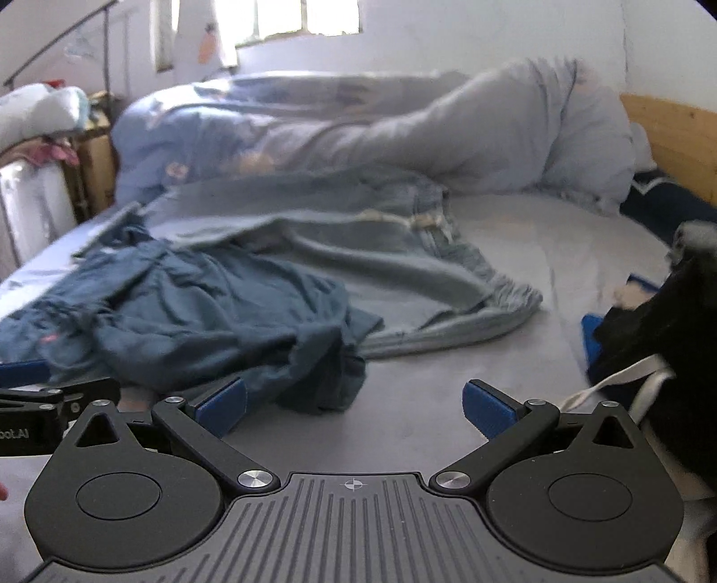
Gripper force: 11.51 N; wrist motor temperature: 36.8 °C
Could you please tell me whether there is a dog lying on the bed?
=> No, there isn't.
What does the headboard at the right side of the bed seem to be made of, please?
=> It seems to be made of wood.
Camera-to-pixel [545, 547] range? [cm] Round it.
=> 3 centimetres.
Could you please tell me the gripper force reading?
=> The gripper force reading is 11.51 N.
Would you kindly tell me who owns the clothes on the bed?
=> Sorry, the photo can't show that.
